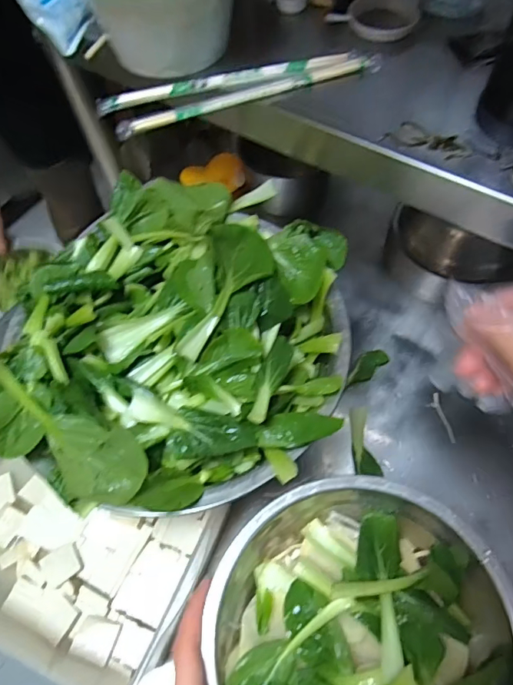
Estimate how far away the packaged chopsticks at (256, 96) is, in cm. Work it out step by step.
Opposite edges: (115, 133), (370, 59)
True size ≈ 24.0 cm
Size in pixels = √((370 - 115)² + (133 - 59)²) = 266 px
Focal length ≈ 470 px
Depth = focal length · true size / size in pixels = 470 · 24.0 / 266 = 42.4 cm
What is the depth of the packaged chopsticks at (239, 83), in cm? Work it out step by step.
Opposite edges: (97, 108), (357, 55)
True size ≈ 24.9 cm
Size in pixels = √((357 - 97)² + (108 - 55)²) = 265 px
Depth = focal length · true size / size in pixels = 470 · 24.9 / 265 = 44.2 cm
